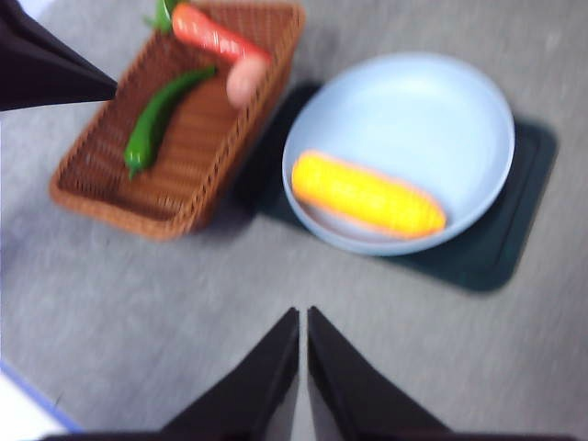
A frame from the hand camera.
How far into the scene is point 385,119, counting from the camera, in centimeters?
40.9 cm
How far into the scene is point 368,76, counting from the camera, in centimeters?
41.7 cm
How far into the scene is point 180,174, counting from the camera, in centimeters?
45.0 cm
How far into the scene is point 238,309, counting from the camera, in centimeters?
36.7 cm
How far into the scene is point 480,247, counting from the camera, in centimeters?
33.0 cm
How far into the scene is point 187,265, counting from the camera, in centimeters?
40.6 cm
